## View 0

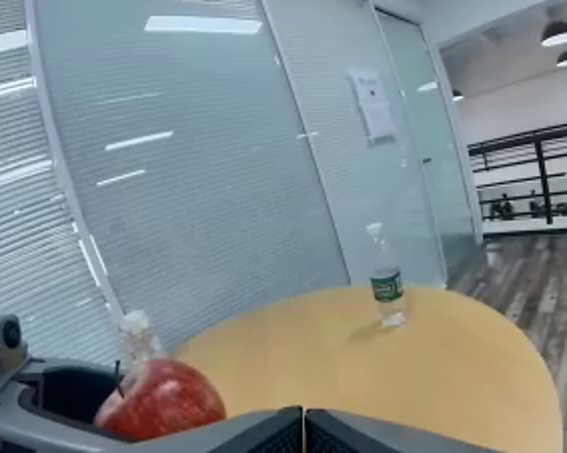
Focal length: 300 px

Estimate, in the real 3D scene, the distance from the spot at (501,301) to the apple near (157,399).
about 2220 millimetres

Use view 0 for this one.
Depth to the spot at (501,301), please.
about 1695 millimetres

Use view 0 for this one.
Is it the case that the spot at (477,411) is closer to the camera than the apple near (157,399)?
no

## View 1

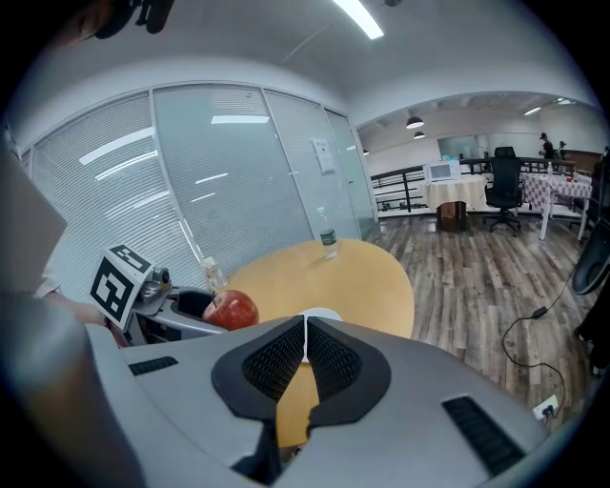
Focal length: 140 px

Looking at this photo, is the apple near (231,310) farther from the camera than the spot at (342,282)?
no

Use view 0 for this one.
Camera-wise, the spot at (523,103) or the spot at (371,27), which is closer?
the spot at (371,27)

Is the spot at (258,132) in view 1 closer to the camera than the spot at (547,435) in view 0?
no

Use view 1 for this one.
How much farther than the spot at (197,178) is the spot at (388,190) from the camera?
about 2304 millimetres

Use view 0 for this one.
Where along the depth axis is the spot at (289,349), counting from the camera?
about 674 millimetres

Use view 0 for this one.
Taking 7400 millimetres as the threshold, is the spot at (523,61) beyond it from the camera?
no

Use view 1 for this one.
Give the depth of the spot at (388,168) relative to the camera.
about 3697 millimetres

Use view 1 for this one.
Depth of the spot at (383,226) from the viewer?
about 2695 millimetres

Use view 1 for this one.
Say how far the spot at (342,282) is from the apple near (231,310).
about 384 millimetres

